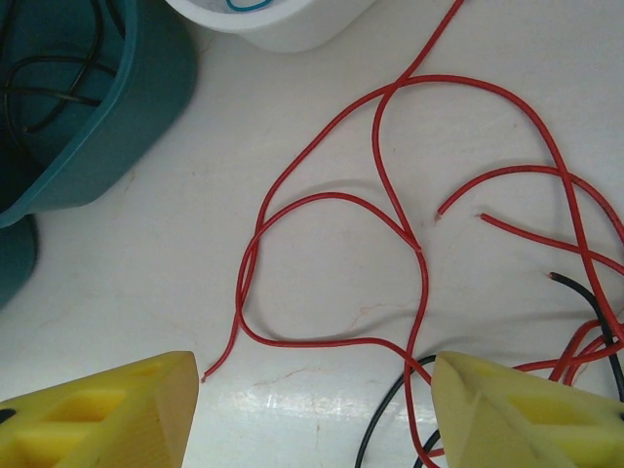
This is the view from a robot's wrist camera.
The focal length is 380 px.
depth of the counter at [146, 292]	24.4 cm.
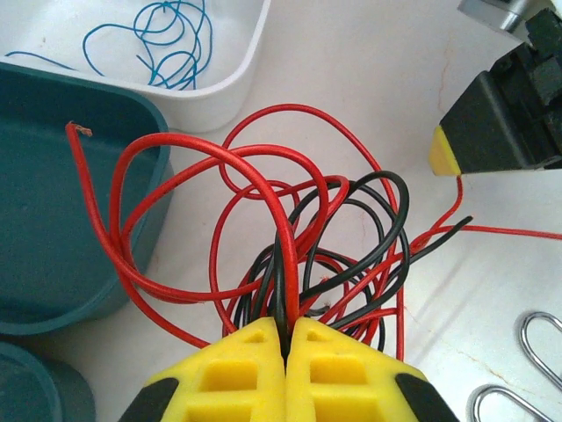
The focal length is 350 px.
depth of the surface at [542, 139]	17.4 cm.
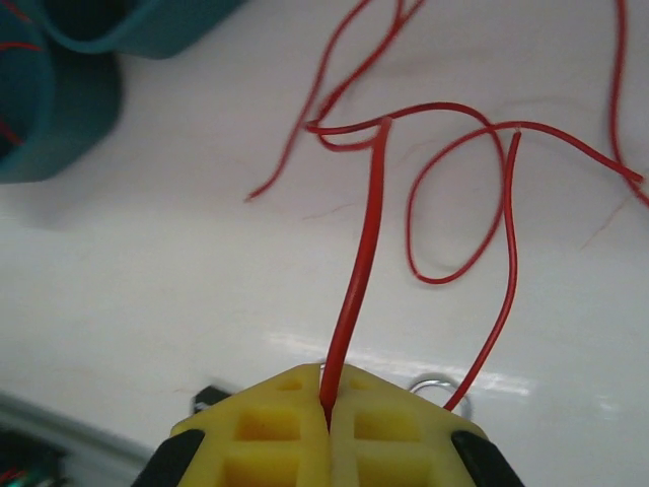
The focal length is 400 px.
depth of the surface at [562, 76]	19.6 cm.
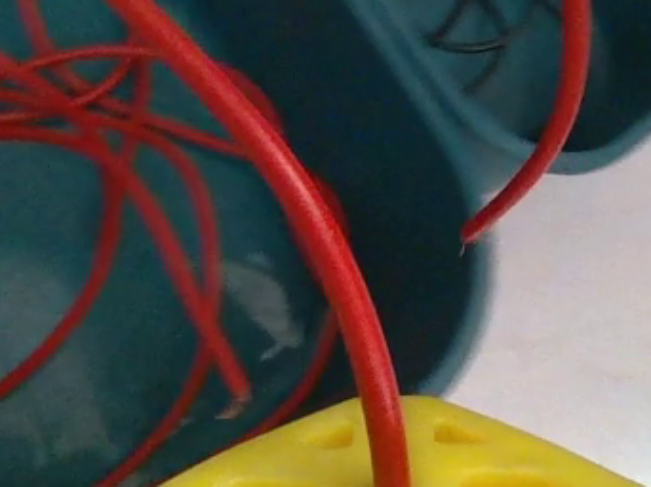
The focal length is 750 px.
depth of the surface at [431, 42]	27.5 cm.
